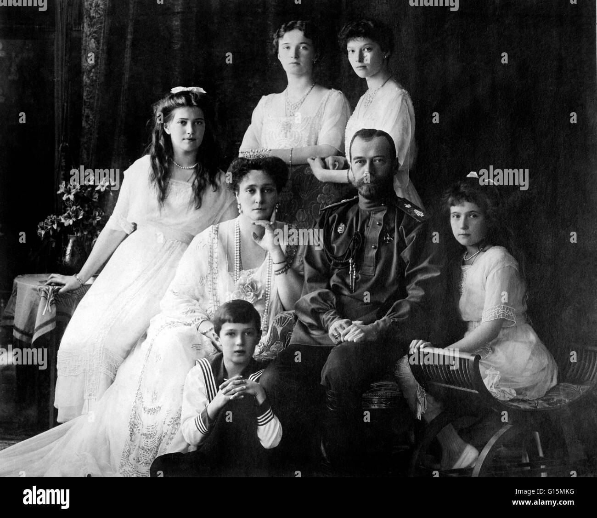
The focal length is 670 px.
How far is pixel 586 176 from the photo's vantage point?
15.7 feet

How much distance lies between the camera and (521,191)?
4750 mm

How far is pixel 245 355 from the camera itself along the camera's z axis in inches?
180

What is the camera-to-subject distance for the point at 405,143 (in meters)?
4.68

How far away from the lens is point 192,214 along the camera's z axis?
4746 mm

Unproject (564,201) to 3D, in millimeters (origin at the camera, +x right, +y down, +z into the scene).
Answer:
(1898, -410, 4777)

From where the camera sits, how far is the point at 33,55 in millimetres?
4871

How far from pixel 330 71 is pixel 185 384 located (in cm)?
241

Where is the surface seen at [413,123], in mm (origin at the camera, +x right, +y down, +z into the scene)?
(810, -953, 4707)

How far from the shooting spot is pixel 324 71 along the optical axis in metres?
4.75

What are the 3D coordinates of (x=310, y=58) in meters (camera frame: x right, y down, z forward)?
(0.09, -1.42, 4.75)

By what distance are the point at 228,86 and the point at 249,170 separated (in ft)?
2.06

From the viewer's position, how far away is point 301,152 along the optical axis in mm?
4688

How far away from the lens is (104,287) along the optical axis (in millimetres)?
4758

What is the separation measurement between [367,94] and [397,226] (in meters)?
0.97

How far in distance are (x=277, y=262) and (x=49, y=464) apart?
2.12 m

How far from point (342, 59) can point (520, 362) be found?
2445mm

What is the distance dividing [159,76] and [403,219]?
6.60 feet
